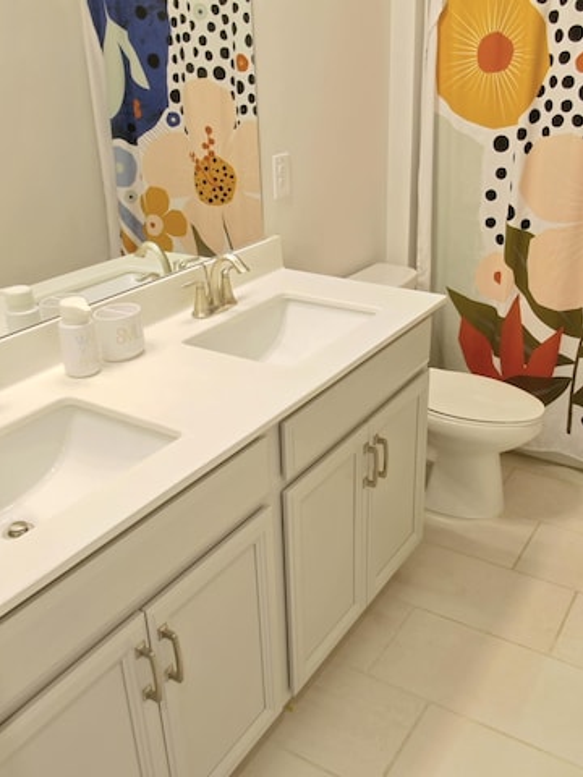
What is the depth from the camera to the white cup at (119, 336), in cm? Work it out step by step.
Edge pixels: (119, 303), (119, 363)
Actual size across the line of sight: about 12.7 cm
Size in pixels = 363 - 303 = 60 px
Focal length: about 750 px
Distance = focal length * actual size / size in pixels = 750 * 12.7 / 60 = 158.8 cm
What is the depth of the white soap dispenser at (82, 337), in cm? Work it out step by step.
Edge pixels: (73, 296), (85, 378)
Actual size across the line of sight: about 16.6 cm
Size in pixels = sqrt((85 - 73)^2 + (378 - 296)^2) = 83 px
Distance = focal length * actual size / size in pixels = 750 * 16.6 / 83 = 150.0 cm
